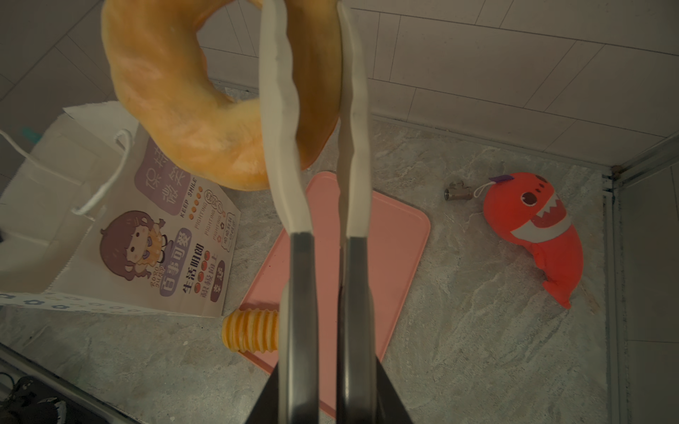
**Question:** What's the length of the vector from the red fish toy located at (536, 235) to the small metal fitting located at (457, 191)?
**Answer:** In the real scene, the red fish toy located at (536, 235) and the small metal fitting located at (457, 191) are separated by 144 mm, point to point.

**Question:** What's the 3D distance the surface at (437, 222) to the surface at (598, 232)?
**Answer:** distance from the surface at (437, 222) to the surface at (598, 232) is roughly 296 mm

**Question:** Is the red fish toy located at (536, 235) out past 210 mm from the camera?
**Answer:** yes

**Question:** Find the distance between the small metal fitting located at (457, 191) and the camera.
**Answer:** The small metal fitting located at (457, 191) has a depth from the camera of 480 mm.

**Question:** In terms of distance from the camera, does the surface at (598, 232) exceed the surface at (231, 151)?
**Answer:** yes

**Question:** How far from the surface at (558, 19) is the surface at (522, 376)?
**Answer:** Taking depth into account, the surface at (522, 376) and the surface at (558, 19) are 517 mm apart.

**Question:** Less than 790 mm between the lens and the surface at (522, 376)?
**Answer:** yes

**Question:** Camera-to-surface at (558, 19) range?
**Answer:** The camera is separated from the surface at (558, 19) by 354 mm.

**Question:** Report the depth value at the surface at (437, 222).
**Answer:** The surface at (437, 222) has a depth from the camera of 485 mm.

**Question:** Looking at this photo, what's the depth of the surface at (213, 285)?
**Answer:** The z-distance from the camera to the surface at (213, 285) is 429 mm.

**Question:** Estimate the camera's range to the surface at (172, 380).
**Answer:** The camera sees the surface at (172, 380) at a depth of 430 mm.

